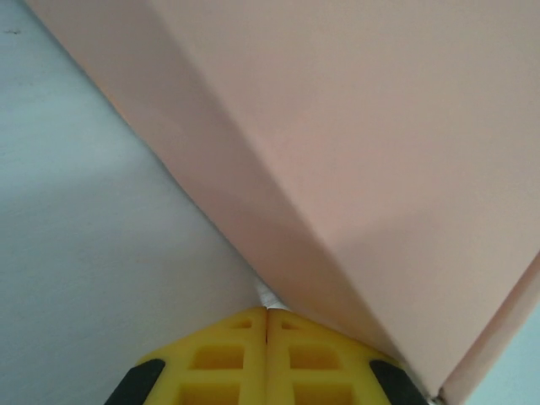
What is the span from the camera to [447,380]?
69 mm

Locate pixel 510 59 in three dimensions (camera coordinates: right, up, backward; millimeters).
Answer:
(55, 33, -75)

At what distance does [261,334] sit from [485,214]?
0.185ft

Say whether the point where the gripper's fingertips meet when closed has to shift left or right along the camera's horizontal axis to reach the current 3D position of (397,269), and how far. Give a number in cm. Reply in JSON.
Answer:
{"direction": "right", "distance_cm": 2.3}

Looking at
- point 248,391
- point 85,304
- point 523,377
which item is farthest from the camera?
point 523,377

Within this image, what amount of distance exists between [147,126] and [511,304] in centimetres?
9.2

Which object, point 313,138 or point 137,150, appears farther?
point 137,150

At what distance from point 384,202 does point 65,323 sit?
7.3cm

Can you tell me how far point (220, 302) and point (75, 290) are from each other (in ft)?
0.11

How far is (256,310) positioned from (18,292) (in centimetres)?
5.3

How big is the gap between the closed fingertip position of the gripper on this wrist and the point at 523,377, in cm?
12.7

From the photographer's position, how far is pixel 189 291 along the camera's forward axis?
0.275ft

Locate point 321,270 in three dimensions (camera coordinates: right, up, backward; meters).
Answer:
(0.010, -0.013, -0.063)

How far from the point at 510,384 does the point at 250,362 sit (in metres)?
0.14

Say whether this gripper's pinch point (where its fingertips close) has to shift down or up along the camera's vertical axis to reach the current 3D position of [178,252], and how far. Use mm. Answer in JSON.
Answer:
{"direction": "up", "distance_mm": 22}

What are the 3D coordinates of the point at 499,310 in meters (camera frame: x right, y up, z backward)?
(0.053, -0.025, -0.075)

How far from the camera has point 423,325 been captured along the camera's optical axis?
6.6 cm

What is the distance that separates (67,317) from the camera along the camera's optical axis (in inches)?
2.88

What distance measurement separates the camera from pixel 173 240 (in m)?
0.08

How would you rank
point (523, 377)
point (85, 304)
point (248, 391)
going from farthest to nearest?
point (523, 377) → point (85, 304) → point (248, 391)

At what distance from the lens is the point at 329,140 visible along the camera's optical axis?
0.06m

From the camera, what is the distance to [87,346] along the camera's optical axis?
0.07 metres

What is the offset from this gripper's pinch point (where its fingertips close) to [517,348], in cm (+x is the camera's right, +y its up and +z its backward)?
(10.5, -2.7, -4.6)

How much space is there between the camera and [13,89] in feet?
0.23

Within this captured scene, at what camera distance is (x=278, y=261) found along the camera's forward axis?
75 mm

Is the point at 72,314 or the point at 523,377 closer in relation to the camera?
the point at 72,314

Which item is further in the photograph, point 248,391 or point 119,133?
point 119,133
